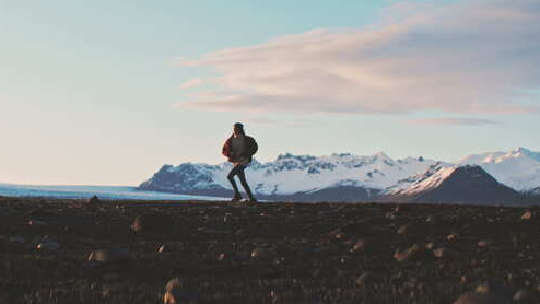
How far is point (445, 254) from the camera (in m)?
9.203
